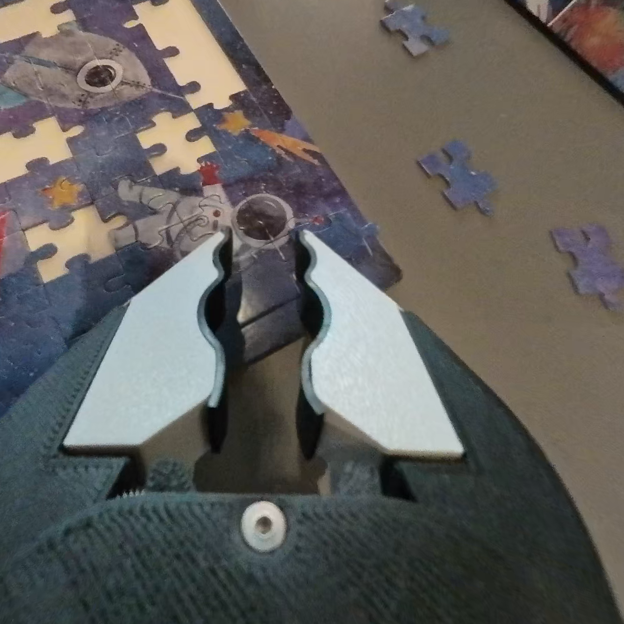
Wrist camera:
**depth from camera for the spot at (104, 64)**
About 16.9 cm.

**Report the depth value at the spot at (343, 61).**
It's 19.5 cm away.

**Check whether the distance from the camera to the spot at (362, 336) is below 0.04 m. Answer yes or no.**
No.

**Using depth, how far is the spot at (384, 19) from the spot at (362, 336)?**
Around 21.2 cm.

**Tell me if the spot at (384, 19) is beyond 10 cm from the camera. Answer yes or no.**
Yes.

